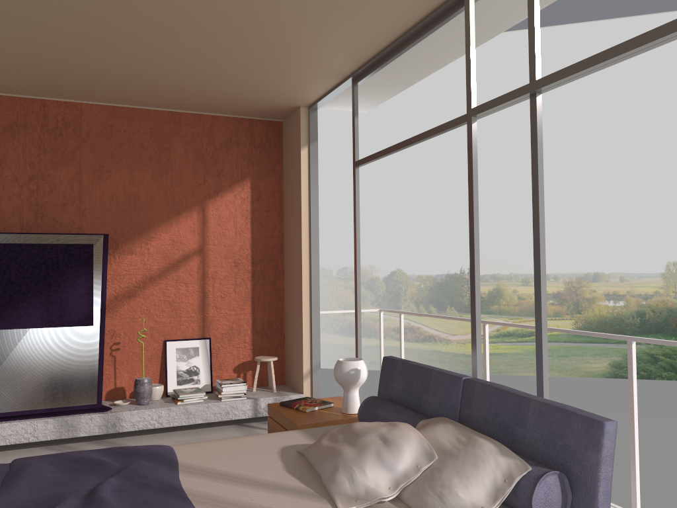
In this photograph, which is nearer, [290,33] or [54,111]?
[290,33]

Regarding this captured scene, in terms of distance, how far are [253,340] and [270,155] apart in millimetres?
2004

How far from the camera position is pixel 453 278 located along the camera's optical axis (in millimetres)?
22123

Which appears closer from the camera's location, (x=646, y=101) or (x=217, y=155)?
(x=217, y=155)

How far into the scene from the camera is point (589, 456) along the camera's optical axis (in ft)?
6.81

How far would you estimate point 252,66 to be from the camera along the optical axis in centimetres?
477

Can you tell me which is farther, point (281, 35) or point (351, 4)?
point (281, 35)

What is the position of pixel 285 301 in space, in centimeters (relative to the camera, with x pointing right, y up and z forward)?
(-57, -51, 635)

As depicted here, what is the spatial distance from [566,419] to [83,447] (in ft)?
14.1

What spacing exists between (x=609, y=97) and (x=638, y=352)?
8.97 meters

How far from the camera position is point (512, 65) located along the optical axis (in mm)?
21726

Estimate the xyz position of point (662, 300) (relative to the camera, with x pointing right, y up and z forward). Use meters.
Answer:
(11.10, -1.60, 20.10)

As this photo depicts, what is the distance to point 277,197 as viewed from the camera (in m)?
6.39

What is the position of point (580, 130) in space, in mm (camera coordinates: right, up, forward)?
(8656, 4417, 21002)

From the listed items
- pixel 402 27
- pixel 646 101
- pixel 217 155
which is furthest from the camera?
pixel 646 101

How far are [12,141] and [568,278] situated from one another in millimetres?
19296

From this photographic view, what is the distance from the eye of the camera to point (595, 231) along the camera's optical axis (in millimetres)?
20769

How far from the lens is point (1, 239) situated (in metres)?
5.01

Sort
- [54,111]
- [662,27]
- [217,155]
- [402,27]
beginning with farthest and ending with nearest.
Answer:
[217,155] > [54,111] > [402,27] > [662,27]

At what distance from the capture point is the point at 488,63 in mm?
21976

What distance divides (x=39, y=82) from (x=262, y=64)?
202cm

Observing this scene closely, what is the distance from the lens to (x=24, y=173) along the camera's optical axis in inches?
214

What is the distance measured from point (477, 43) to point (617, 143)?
734 inches
